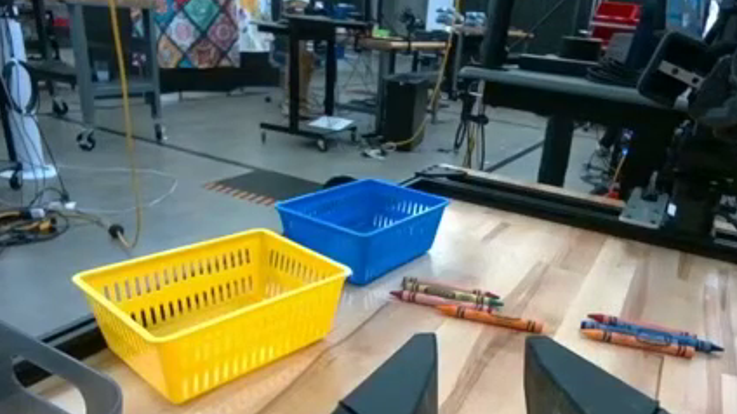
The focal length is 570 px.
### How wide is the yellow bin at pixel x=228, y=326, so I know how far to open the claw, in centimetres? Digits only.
15.4

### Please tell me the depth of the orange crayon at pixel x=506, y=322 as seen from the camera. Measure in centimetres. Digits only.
47.8

